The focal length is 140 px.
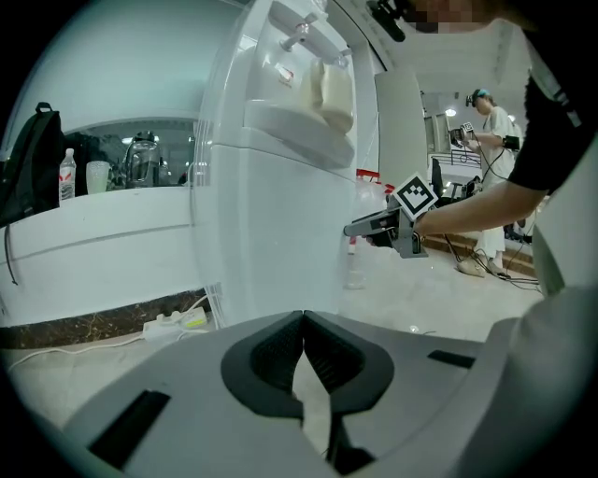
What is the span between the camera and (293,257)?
8.44 inches

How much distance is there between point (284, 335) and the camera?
7.9 cm

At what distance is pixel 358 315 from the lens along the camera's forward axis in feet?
1.400

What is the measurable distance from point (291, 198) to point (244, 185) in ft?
0.222

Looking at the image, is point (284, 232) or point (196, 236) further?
point (196, 236)

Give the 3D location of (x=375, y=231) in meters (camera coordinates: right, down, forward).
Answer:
(0.152, -0.018, 0.270)

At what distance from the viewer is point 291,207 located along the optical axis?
0.624 ft

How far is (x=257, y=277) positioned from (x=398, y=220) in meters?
0.263

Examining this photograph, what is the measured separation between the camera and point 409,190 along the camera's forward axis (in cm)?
20.6

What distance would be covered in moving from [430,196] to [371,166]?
1214 mm

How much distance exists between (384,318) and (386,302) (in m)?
0.096

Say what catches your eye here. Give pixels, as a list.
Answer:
- power strip [172,321]

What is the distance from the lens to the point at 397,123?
890mm

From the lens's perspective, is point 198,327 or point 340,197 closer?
point 340,197

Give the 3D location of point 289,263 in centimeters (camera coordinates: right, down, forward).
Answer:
(-1.7, 3.5, 21.0)

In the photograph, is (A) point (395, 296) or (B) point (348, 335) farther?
(A) point (395, 296)

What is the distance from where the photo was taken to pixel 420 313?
0.398m

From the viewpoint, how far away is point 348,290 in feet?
1.853
